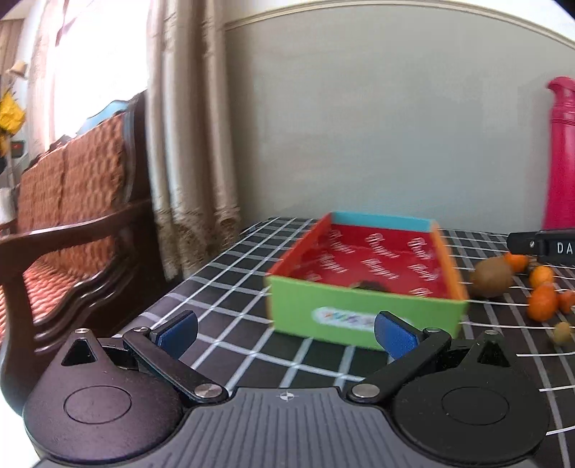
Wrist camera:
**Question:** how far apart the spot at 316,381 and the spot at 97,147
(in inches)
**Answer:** 35.3 in

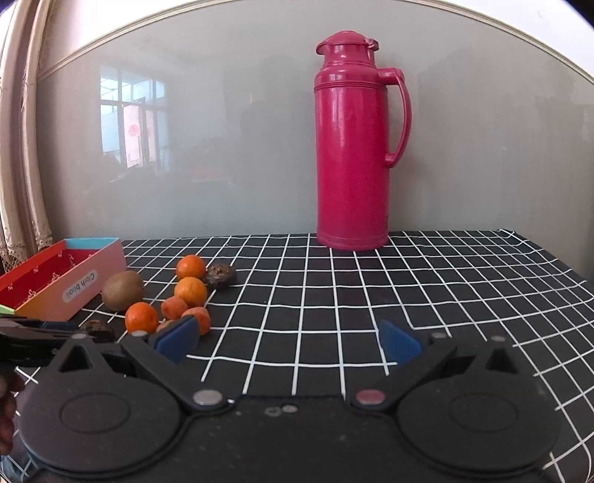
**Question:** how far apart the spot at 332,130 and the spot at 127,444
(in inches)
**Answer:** 18.3 in

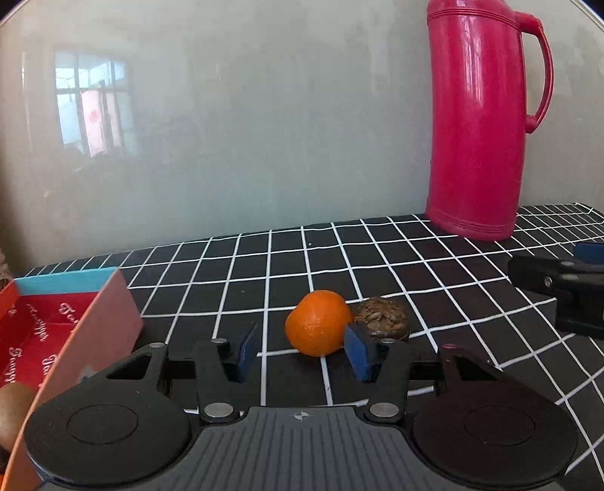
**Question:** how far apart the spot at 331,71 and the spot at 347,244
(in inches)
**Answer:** 8.8 in

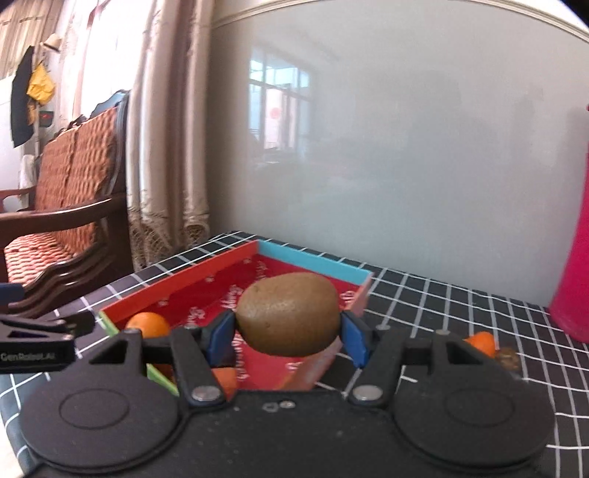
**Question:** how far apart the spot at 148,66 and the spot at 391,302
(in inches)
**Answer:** 27.3 in

